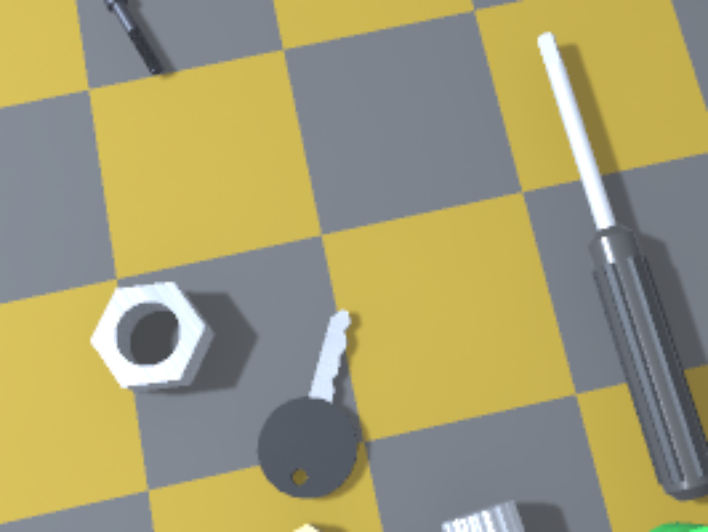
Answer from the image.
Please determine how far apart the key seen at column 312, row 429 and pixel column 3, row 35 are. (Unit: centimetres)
About 14.8 centimeters apart.
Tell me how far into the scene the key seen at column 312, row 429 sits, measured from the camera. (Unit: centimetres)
Its depth is about 25.8 centimeters.
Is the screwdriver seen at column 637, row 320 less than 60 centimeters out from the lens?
yep
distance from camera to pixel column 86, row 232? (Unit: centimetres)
Roughly 27.7 centimeters.
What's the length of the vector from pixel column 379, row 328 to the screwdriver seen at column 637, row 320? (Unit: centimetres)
6.8 centimeters or so.
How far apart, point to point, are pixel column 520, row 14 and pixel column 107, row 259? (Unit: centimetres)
Roughly 13.8 centimeters in a straight line.
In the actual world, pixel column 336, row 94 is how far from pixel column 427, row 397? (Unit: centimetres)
Just about 9.1 centimeters.
